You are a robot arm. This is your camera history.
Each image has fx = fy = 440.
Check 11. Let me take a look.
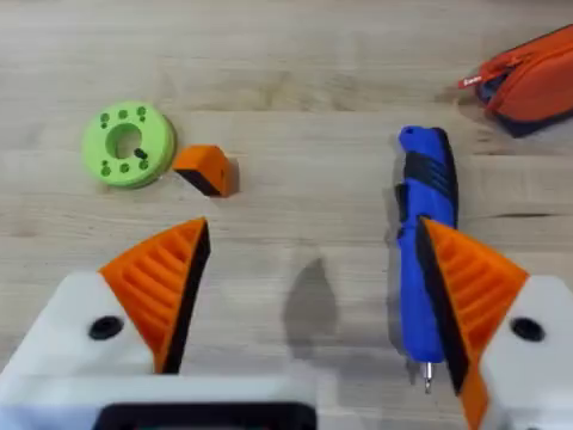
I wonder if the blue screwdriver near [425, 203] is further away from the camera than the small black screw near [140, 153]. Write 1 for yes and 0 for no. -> 0
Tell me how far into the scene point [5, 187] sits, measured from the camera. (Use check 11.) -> approximately 468 millimeters
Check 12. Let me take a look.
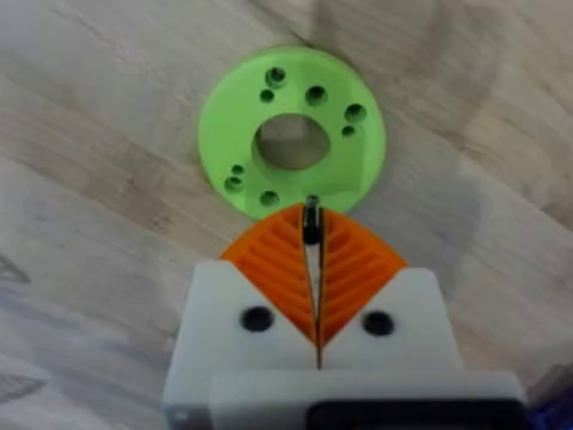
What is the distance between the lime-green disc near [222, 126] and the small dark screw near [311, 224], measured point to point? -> approximately 62 millimeters
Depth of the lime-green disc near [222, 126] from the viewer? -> approximately 201 millimeters
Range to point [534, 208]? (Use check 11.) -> approximately 392 millimeters
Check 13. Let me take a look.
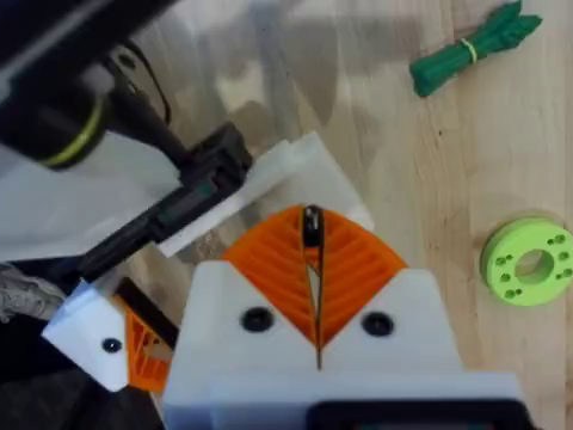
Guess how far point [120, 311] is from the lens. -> approximately 234 millimeters
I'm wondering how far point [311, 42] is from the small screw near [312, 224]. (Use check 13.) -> approximately 220 millimeters
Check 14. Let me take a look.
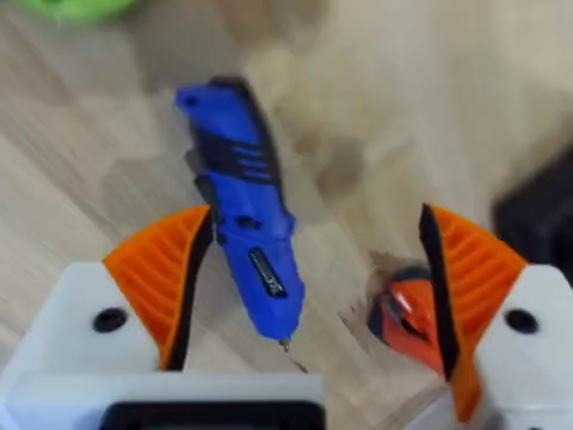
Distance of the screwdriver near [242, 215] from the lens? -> approximately 286 millimeters
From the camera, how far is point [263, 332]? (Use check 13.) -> approximately 134 millimeters
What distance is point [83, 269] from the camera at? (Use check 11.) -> approximately 439 millimeters
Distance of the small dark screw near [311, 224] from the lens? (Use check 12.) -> approximately 184 millimeters
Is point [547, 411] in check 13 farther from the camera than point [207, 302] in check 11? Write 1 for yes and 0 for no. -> 1
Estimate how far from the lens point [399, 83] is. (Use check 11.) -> approximately 435 millimeters
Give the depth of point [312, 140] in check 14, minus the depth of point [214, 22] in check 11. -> -158 millimeters
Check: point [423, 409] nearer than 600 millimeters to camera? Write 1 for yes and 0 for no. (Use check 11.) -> 1
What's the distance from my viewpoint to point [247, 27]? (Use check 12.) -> approximately 195 millimeters
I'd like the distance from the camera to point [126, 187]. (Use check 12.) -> approximately 244 millimeters
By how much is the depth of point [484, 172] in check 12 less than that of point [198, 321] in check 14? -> 130 millimeters
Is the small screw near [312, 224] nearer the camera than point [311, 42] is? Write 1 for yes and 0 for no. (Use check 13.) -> 1
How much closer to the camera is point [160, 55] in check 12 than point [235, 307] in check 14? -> 162 millimeters
